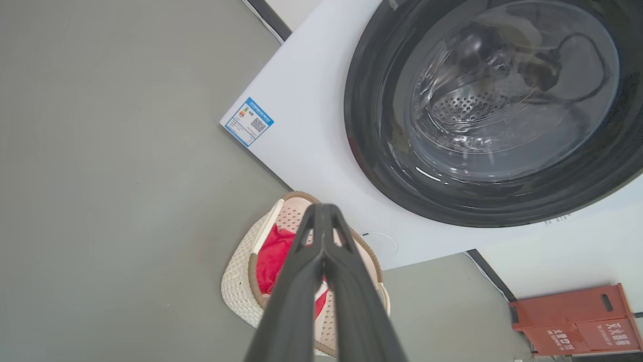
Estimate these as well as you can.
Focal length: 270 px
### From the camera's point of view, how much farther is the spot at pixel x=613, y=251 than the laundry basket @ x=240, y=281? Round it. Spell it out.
sixty-five centimetres

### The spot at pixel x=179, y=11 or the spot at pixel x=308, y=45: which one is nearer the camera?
the spot at pixel x=308, y=45

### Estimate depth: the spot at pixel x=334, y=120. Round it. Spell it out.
fifty-five centimetres

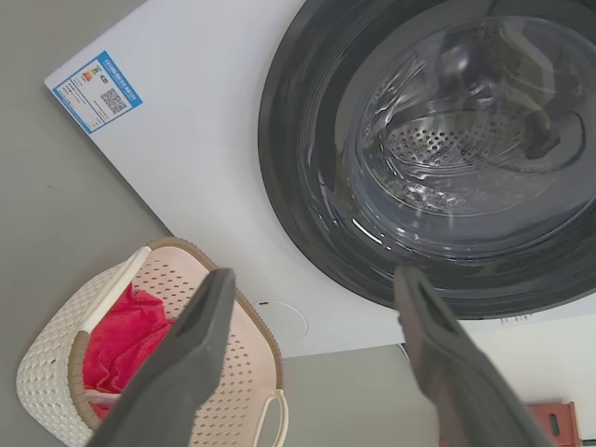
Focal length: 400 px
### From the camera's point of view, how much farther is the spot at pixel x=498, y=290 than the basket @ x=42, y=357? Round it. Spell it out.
seventeen centimetres

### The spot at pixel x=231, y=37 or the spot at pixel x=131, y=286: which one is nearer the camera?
the spot at pixel x=231, y=37

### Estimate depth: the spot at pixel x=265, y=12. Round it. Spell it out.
forty-five centimetres

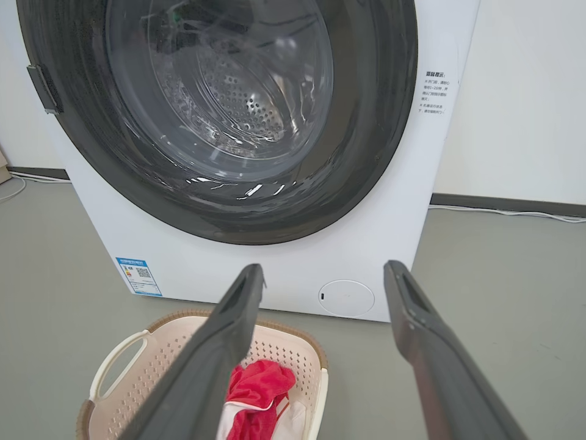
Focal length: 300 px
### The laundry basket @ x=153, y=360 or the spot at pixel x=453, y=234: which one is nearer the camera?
the laundry basket @ x=153, y=360

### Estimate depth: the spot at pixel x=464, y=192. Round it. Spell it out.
one hundred four centimetres

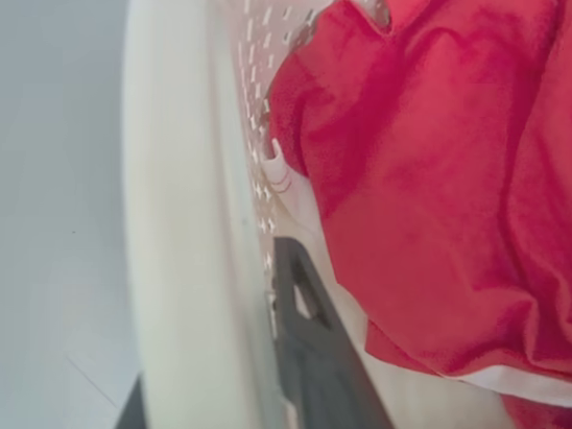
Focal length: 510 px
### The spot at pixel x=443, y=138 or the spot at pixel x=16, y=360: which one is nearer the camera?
the spot at pixel x=443, y=138

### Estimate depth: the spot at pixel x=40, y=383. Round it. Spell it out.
twenty-two centimetres

